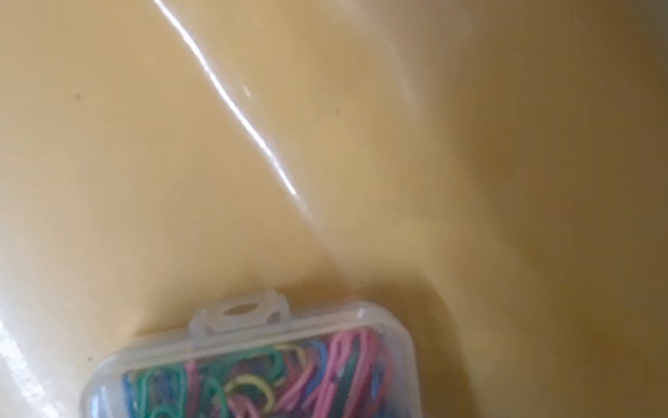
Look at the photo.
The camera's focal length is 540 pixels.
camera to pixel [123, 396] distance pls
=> Roughly 7.5 centimetres.
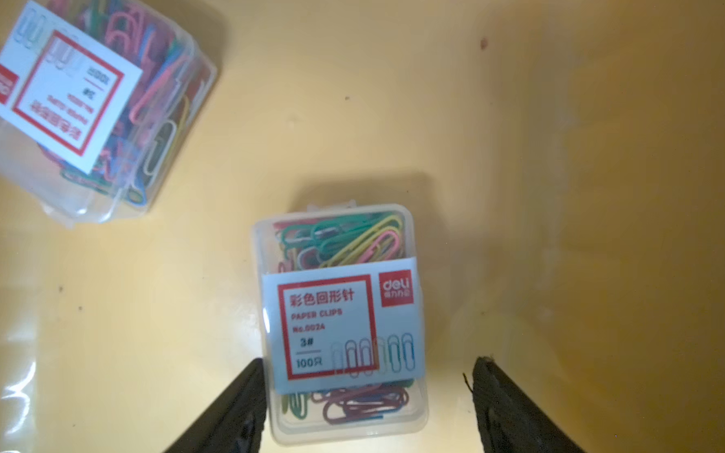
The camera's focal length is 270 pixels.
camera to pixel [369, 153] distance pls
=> Roughly 11.3 centimetres.
